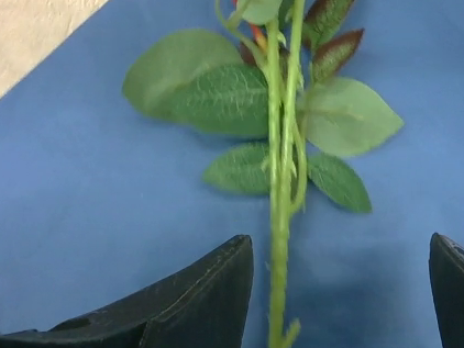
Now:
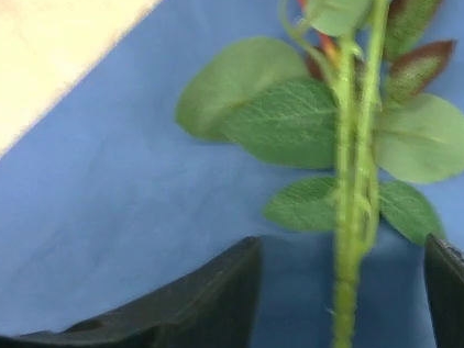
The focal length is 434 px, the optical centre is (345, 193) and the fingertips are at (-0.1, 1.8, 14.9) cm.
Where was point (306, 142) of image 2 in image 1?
[240, 115]
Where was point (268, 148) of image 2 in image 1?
[207, 121]
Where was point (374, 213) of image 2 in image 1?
[302, 176]
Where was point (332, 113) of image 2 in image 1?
[262, 91]
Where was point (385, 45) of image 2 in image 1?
[307, 34]
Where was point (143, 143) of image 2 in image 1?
[93, 121]
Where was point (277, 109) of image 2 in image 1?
[214, 88]
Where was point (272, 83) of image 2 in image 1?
[209, 68]
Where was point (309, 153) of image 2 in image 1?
[243, 125]
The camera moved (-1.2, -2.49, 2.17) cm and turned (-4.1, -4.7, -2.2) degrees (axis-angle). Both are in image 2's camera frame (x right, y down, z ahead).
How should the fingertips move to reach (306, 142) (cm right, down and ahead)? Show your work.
Same point in image 1: (240, 115)
Lens distortion: small
Without the rotation = (240, 115) rotated by (4.1, 4.7, 2.2) degrees = (279, 81)
Disparity in y = 81 - 142 = -61 px
Pixels from centre = 81 - 193 = -112 px
Depth = (focal length × move down - pixels from centre × move ahead) / disparity = (434 × (-2.49) - (-112) × 2.17) / (-61) = (-1080.66 - (-243.04)) / (-61) = -837.62 / (-61) = 13.7 cm
Right of the camera = (x - centre x) × depth / focal length = (306 - 345) × 13.7 / 434 = -1.2 cm
Down from the camera = (y - centre y) × depth / focal length = (142 - 193) × 13.7 / 434 = -1.6 cm
From the fingertips = (right, down, depth) - fingertips = (-1.2, -1.6, 13.7) - (-0.1, 1.8, 14.9) = (-1.1, -3.4, -1.2) cm
Is that point where the fingertips would close? no
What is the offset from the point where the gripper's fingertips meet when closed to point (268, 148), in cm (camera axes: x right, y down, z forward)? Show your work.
Same point in image 1: (207, 121)
Lens distortion: small
Without the rotation = (207, 121) rotated by (4.1, 4.7, 2.2) degrees = (247, 86)
Disparity in y = 86 - 148 = -62 px
Pixels from centre = 86 - 193 = -107 px
Depth = (focal length × move down - pixels from centre × move ahead) / disparity = (434 × (-2.49) - (-107) × 2.17) / (-62) = (-1080.66 - (-232.19)) / (-62) = -848.47 / (-62) = 13.7 cm
Right of the camera = (x - centre x) × depth / focal length = (268 - 345) × 13.7 / 434 = -2.4 cm
Down from the camera = (y - centre y) × depth / focal length = (148 - 193) × 13.7 / 434 = -1.4 cm
From the fingertips = (right, down, depth) - fingertips = (-2.4, -1.4, 13.7) - (-0.1, 1.8, 14.9) = (-2.3, -3.2, -1.2) cm
Is that point where the fingertips would close? no
